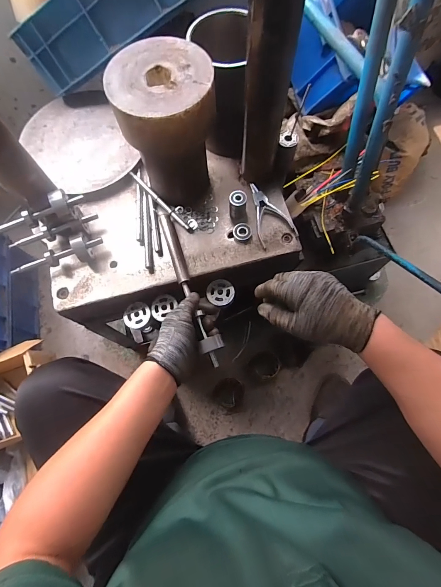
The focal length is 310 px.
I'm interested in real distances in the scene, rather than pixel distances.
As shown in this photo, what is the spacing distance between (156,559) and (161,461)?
269 mm

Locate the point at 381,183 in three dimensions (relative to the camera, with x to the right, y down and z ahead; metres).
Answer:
(0.530, -0.362, 1.013)

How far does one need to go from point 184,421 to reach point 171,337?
0.535 meters

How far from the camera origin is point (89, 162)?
2.028 feet

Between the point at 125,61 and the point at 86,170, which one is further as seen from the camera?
the point at 86,170

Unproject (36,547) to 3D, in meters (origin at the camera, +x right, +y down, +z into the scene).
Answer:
(-0.187, 0.259, 0.312)

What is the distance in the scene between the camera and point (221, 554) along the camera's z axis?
0.269 meters

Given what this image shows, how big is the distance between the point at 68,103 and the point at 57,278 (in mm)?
401

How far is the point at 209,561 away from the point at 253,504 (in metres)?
0.091

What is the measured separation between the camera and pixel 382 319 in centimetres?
39.1

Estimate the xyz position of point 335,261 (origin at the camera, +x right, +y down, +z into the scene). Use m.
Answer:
(0.270, -0.075, 0.723)

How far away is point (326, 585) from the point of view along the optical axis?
0.221 meters

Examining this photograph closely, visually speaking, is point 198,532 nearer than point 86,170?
Yes

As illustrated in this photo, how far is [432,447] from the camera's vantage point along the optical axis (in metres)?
0.375

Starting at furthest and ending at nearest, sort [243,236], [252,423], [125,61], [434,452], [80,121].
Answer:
1. [252,423]
2. [80,121]
3. [243,236]
4. [125,61]
5. [434,452]

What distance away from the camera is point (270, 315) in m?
0.424

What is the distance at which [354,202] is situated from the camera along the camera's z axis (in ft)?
2.055

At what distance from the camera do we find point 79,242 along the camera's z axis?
0.527 metres

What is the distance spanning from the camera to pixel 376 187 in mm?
1020

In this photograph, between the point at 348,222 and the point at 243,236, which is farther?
the point at 348,222

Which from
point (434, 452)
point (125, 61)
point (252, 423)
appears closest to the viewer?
point (434, 452)

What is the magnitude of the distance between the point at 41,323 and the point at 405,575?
40.81 inches

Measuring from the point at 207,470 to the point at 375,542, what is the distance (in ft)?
0.694
